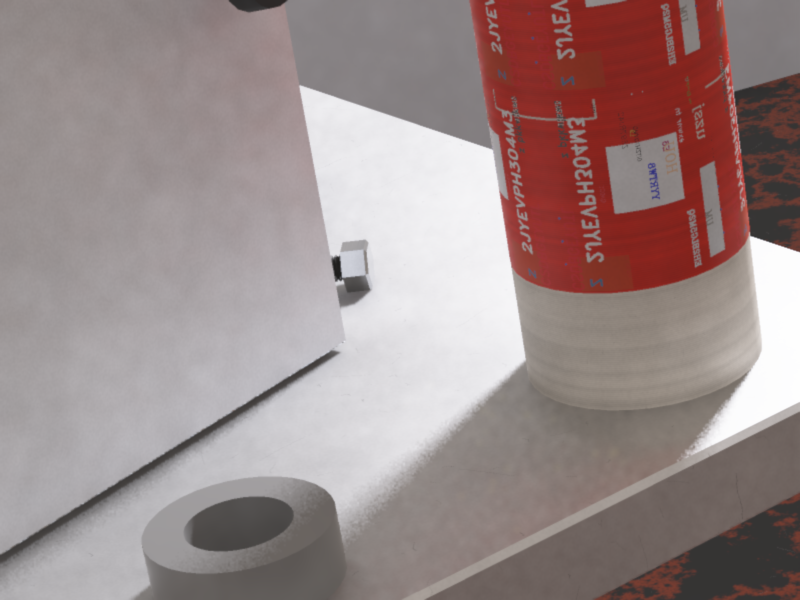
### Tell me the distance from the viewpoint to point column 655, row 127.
844 mm.

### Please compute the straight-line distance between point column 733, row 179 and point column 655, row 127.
40 mm.

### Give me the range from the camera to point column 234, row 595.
789 mm.

